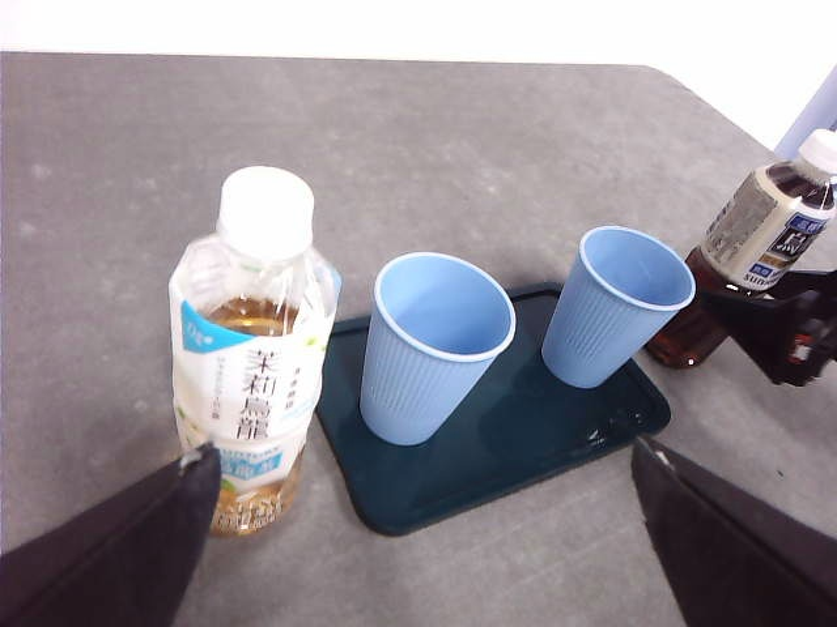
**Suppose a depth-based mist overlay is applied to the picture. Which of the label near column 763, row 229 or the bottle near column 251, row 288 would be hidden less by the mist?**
The bottle.

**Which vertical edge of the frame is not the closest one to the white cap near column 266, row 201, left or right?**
Right.

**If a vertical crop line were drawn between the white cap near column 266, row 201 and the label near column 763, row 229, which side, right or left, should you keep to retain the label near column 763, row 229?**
Right.

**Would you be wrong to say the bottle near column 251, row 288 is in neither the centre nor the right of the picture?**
No.

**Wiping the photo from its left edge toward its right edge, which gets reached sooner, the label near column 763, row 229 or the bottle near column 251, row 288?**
The bottle.

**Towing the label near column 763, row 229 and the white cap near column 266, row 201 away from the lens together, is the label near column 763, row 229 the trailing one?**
No.

